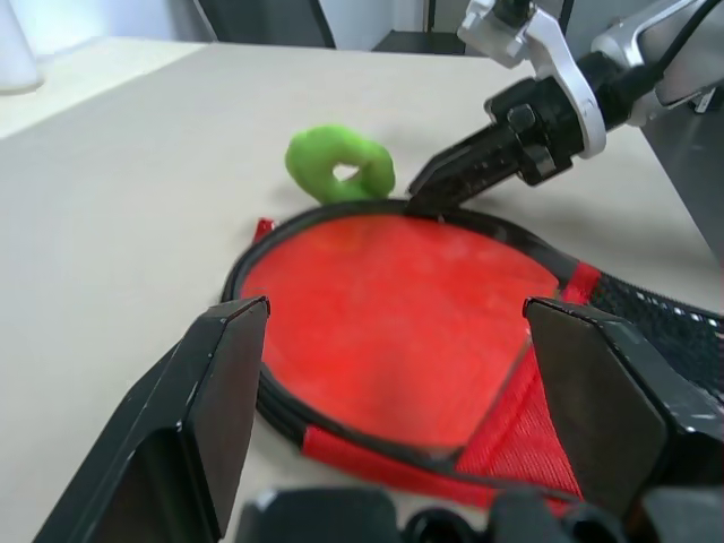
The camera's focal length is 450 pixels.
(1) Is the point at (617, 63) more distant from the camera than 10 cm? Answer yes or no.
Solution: Yes.
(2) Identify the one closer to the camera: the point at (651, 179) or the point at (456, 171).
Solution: point at (456, 171)
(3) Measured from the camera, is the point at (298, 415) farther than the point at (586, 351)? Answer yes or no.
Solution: Yes.
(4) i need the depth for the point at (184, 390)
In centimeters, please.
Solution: 6.3
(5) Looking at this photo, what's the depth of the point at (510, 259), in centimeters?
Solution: 24.9
